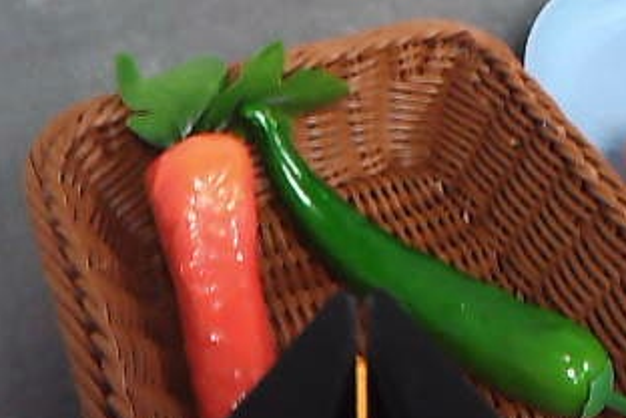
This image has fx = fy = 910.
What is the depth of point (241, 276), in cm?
31.1
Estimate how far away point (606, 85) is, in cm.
46.1
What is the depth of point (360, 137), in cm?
39.2
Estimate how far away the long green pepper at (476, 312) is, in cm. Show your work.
Actual size ≈ 15.1 cm
Edges: (264, 162), (613, 409)
Size in the image = √((613 − 264)² + (409 − 162)²) = 428 px
Depth = focal length × actual size ÷ size in the image = 910 × 15.1 ÷ 428 = 32.1 cm
